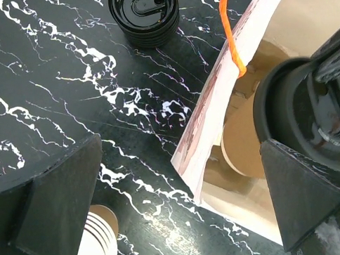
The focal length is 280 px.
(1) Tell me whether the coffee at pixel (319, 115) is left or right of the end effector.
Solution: right
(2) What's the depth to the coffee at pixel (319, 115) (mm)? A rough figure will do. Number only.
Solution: 165
